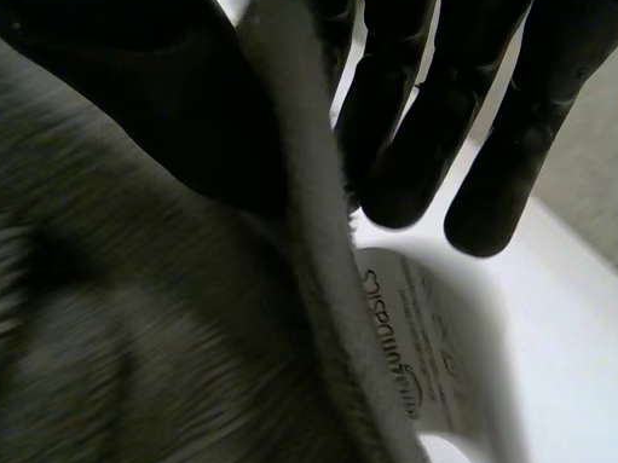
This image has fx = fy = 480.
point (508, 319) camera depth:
0.294 m
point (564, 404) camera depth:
0.249 m
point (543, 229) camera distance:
0.493 m
